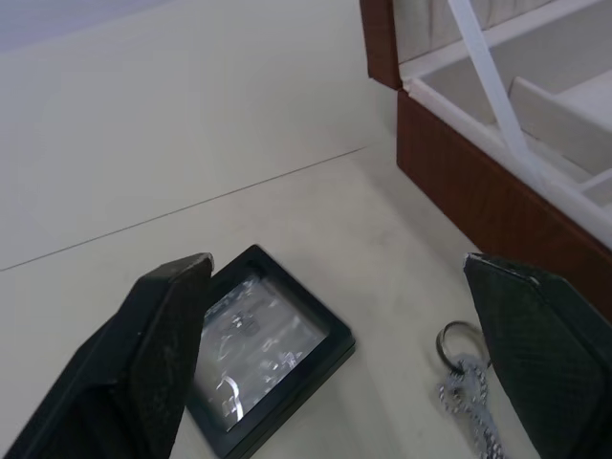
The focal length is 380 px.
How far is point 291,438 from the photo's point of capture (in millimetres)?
148

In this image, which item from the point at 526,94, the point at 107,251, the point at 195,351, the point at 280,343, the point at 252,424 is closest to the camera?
the point at 195,351

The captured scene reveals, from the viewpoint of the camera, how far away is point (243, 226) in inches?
8.76

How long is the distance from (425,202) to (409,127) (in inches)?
1.65

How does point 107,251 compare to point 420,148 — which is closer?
point 420,148

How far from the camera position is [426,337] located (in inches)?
6.41

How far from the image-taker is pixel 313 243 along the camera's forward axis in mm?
206

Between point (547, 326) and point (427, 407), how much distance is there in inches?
3.68

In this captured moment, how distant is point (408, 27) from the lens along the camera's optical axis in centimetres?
18.3

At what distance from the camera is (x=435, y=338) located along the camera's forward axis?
162 millimetres

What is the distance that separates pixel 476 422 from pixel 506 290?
8.3cm

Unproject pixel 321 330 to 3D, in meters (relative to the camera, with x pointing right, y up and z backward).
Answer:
(0.007, -0.043, -0.159)

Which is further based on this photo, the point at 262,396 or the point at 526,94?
the point at 526,94

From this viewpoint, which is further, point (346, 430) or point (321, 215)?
point (321, 215)

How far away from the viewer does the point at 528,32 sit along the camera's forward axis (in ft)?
0.566

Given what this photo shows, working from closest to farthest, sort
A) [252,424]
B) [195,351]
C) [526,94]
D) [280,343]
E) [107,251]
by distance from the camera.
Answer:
1. [195,351]
2. [252,424]
3. [280,343]
4. [526,94]
5. [107,251]

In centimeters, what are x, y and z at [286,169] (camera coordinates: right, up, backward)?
(-1.3, 3.9, -24.7)

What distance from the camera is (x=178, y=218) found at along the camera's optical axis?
0.777 feet

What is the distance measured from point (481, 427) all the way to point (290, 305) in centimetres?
8.9

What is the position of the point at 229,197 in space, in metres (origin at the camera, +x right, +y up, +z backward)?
(-0.048, 0.020, -0.240)

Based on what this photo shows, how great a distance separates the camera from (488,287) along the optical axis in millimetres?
88

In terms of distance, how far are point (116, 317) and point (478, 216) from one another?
0.160m

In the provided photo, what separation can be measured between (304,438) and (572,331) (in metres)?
0.116
